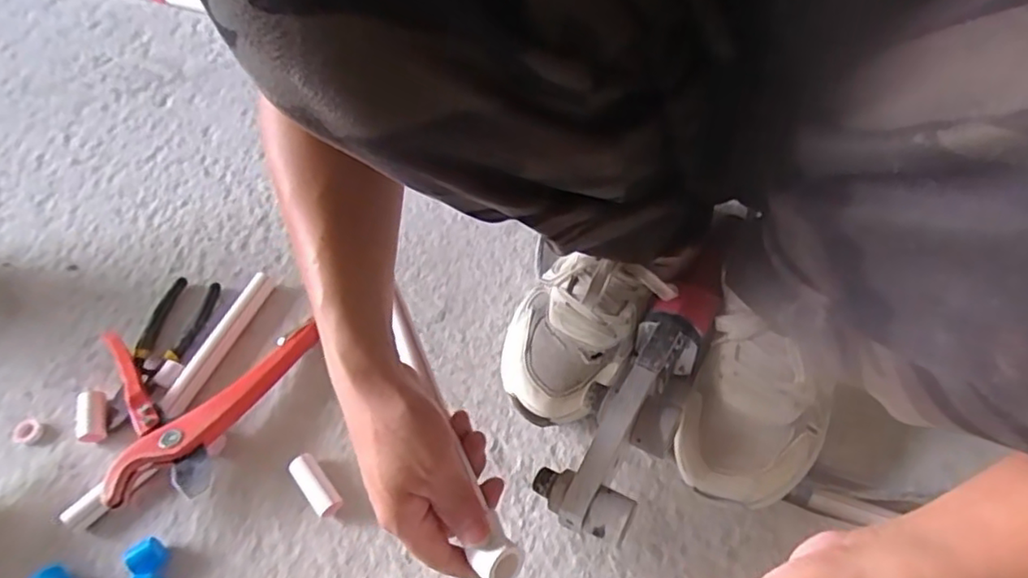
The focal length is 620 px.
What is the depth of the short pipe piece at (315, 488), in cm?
50.5
